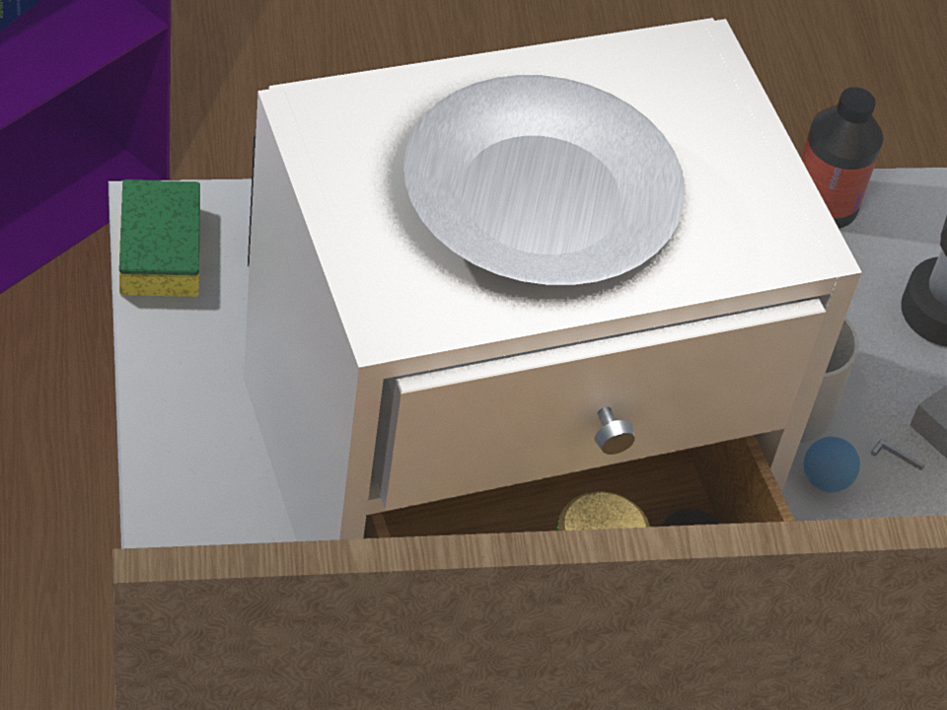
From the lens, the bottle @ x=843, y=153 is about 200 centimetres away.
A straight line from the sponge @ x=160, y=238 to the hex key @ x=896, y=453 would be 62 centimetres long.
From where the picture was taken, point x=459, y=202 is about 159 centimetres away.
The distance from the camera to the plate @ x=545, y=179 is 162 centimetres.
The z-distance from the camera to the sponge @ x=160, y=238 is 194 centimetres.
